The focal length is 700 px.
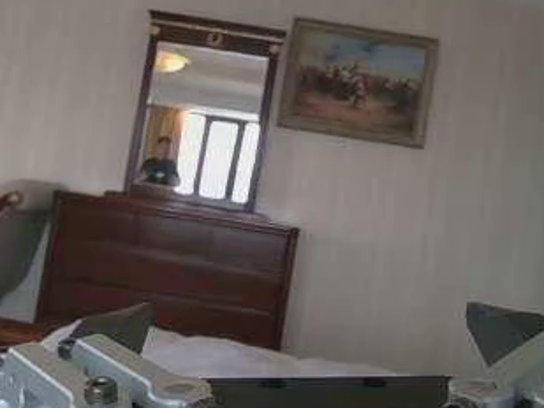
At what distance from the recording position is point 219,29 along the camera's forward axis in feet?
11.704

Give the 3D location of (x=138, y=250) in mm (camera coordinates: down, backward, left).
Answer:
(211, -3202, 612)

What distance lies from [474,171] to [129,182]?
1819 mm

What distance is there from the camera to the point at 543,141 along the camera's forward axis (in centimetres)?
369.7

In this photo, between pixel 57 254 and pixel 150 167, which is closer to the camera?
pixel 57 254

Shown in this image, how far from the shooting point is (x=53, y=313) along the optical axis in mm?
3193

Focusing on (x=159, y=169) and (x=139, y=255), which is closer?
(x=139, y=255)

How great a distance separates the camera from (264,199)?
12.054 ft

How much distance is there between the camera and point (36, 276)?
11.397ft

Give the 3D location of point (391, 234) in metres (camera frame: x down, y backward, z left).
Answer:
(0.159, -3.687, -0.630)

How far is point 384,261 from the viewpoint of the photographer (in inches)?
145.11

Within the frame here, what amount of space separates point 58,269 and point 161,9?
4.812 ft

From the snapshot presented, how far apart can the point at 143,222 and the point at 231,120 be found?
2.547 feet

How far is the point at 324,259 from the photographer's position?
3680 millimetres

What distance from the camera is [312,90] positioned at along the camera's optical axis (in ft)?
12.029

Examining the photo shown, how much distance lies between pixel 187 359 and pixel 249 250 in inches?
68.62

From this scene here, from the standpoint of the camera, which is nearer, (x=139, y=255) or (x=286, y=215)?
(x=139, y=255)

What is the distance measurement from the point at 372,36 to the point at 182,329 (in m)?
1.807

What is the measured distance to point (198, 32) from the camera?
3.589 m

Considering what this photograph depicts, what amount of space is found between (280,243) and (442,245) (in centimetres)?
98.0

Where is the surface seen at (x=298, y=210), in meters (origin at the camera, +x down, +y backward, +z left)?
(0.029, -3.677, -0.138)
